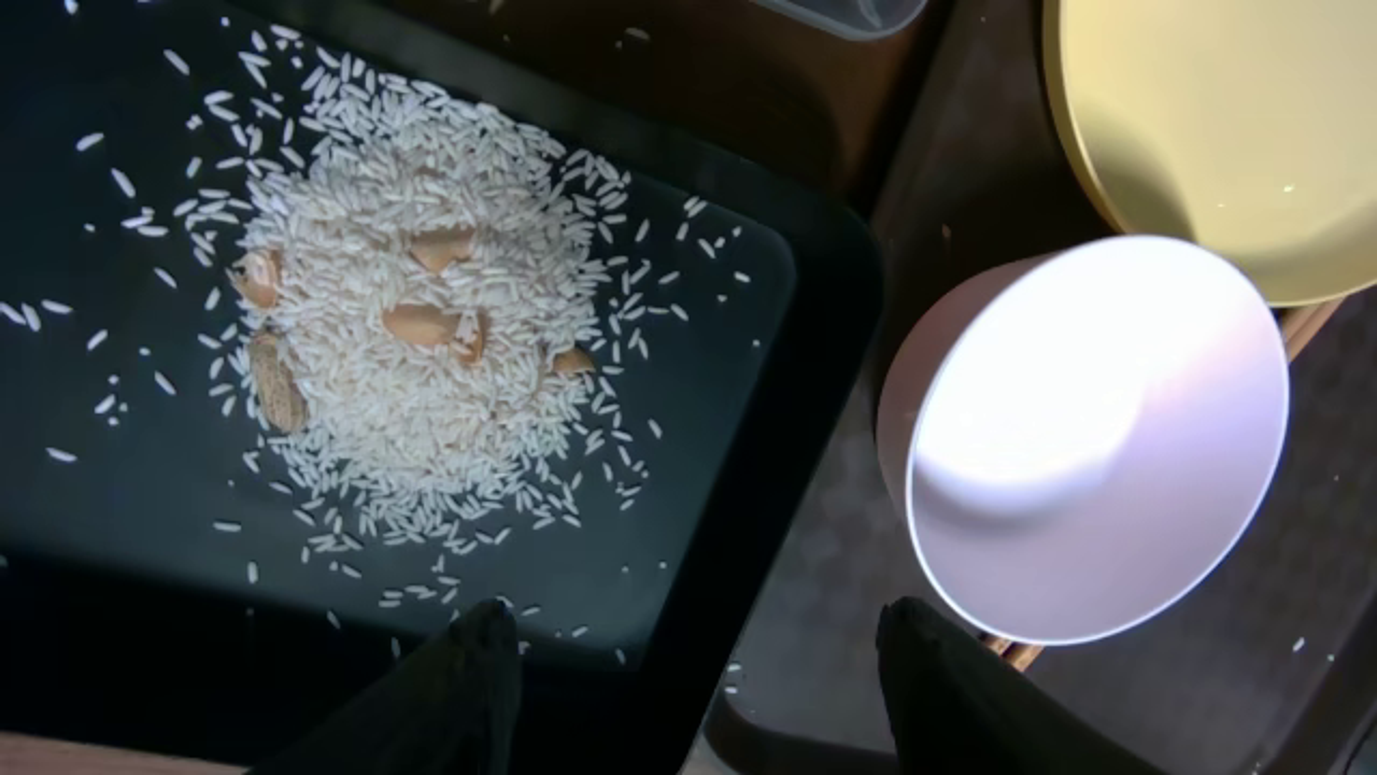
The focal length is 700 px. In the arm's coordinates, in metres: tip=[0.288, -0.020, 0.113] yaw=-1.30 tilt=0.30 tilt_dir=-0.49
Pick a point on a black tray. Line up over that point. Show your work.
Black tray: at (175, 659)
Spot straight below the gripper: (609, 406)
Error right in the image ~ -0.124 m
Error up in the image ~ -0.065 m
Image right, in the arm's axes = (cos(yaw), sin(yaw)) = (cos(-1.30), sin(-1.30)) = (0.267, -0.964)
Image up, in the arm's axes = (-sin(yaw), cos(yaw)) = (0.964, 0.267)
Move = error right * image right + error up * image up = -0.124 * (0.267, -0.964) + (-0.065) * (0.964, 0.267) = (-0.096, 0.102) m
Target = tip + move = (0.288, -0.020) + (-0.096, 0.102) = (0.192, 0.082) m
Distance to move = sqrt((-0.096)**2 + 0.102**2) = 0.140 m
Lined up before the move (within 0.02 m)? 0.140 >= 0.02, so no
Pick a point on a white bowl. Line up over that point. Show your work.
White bowl: at (1083, 427)
Spot straight below the gripper: (609, 406)
Error right in the image ~ 0.160 m
Error up in the image ~ -0.014 m
Image right, in the arm's axes = (cos(yaw), sin(yaw)) = (cos(-1.30), sin(-1.30)) = (0.267, -0.964)
Image up, in the arm's axes = (-sin(yaw), cos(yaw)) = (0.964, 0.267)
Move = error right * image right + error up * image up = 0.160 * (0.267, -0.964) + (-0.014) * (0.964, 0.267) = (0.029, -0.158) m
Target = tip + move = (0.288, -0.020) + (0.029, -0.158) = (0.317, -0.178) m
Distance to move = sqrt(0.029**2 + (-0.158)**2) = 0.161 m
Lined up before the move (within 0.02 m)? 0.161 >= 0.02, so no
